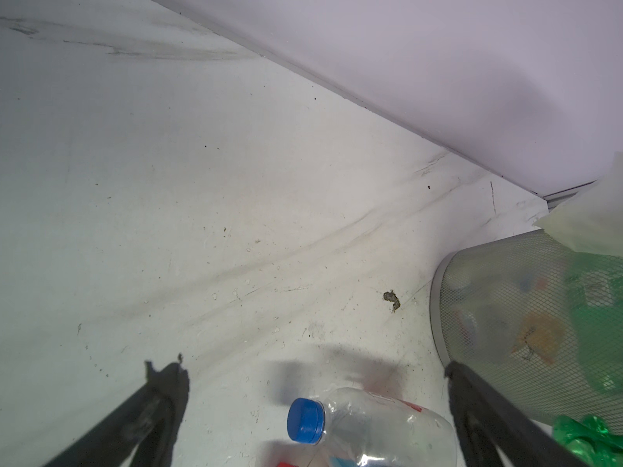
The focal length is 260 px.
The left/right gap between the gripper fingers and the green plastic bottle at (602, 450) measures 22.8 cm right.
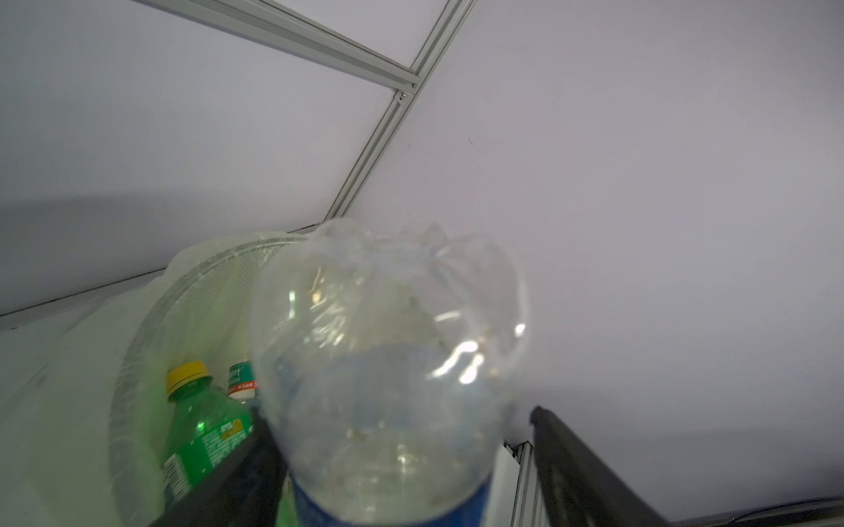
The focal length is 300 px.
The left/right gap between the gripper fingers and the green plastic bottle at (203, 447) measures 17.2 cm left.
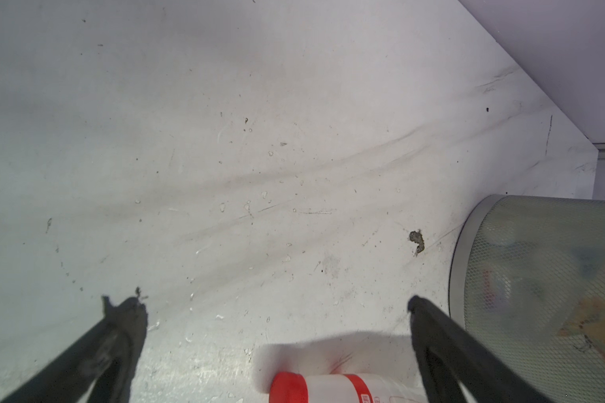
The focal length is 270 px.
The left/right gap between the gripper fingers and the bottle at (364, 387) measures 6.8 cm right.
